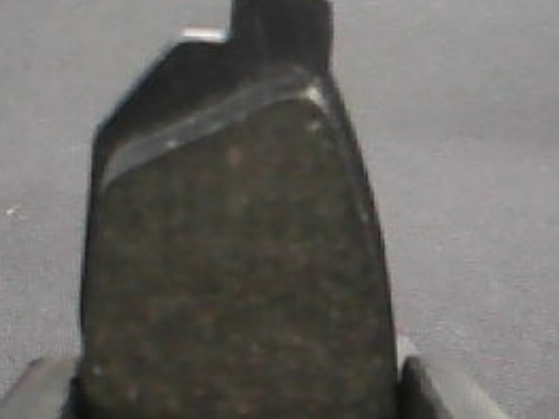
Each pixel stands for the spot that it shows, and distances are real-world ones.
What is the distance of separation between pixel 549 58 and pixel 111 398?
0.679 m

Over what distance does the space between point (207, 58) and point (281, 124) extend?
0.012 metres

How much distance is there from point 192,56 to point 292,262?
2.6 cm

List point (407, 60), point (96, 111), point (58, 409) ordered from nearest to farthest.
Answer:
point (58, 409) < point (96, 111) < point (407, 60)

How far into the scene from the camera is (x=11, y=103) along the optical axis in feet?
2.256

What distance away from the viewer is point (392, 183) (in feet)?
2.025

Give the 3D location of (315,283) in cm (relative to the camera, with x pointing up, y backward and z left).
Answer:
(-0.8, -11.9, -0.4)

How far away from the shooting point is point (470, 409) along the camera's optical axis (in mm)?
106

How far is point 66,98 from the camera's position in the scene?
0.694 meters

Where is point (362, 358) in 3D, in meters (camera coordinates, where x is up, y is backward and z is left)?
(-0.017, -0.120, -0.009)

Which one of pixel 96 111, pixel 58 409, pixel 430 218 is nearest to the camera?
pixel 58 409

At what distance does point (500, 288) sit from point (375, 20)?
0.316m

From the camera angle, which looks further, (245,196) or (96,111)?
(96,111)

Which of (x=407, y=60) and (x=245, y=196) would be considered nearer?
(x=245, y=196)

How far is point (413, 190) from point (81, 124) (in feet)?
0.702

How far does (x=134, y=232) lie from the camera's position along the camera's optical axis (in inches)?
4.65

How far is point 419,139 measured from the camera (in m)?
0.660

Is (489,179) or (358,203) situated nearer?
(358,203)

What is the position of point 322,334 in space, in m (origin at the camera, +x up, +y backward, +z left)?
(-0.014, -0.119, -0.005)

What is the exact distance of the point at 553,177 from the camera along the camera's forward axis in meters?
0.627

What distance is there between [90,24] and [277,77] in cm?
69.6

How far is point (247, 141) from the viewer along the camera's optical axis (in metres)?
0.115

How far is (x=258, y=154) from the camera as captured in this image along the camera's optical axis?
0.116m
